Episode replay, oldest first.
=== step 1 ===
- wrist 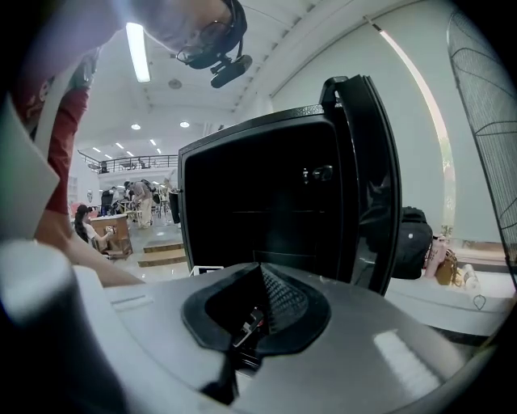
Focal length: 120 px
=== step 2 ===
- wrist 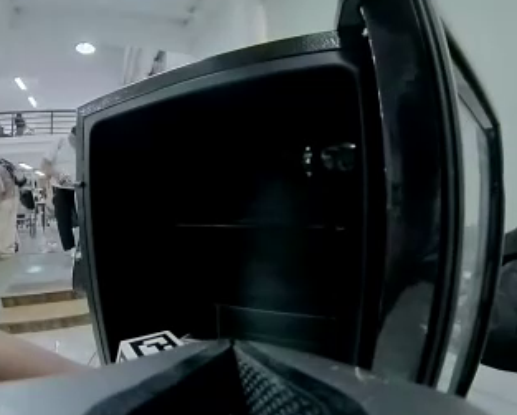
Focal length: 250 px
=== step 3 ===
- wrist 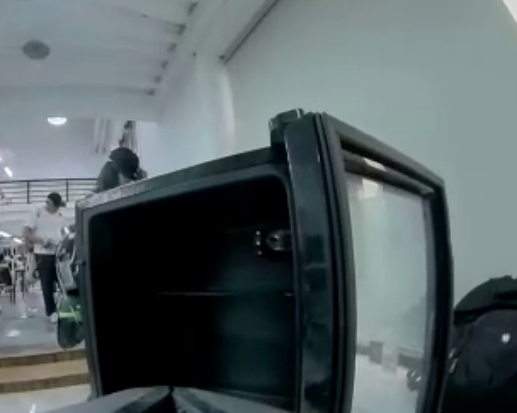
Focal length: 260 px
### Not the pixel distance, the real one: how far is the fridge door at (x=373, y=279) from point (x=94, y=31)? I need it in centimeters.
256 cm

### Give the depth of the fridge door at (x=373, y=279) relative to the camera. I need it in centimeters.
29 cm

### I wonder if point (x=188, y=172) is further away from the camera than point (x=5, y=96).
no

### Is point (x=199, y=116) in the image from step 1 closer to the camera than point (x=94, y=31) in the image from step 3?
no

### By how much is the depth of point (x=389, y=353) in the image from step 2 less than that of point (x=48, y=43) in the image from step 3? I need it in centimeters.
146 cm

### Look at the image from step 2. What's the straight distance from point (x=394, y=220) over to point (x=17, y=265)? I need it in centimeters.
363 cm

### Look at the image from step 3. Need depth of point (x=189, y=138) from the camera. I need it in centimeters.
221 cm

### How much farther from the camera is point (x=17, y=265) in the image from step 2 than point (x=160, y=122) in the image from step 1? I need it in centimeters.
35 cm

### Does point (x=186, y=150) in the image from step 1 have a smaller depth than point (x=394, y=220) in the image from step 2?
no

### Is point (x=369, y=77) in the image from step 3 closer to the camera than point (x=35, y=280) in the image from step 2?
yes

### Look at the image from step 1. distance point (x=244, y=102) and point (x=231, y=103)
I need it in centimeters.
34 cm

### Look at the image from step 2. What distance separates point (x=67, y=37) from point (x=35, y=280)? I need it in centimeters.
249 cm

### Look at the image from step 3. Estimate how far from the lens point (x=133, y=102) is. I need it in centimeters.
268 cm

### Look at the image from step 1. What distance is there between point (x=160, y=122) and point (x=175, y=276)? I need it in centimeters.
283 cm

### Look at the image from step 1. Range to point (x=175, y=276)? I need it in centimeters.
122 cm

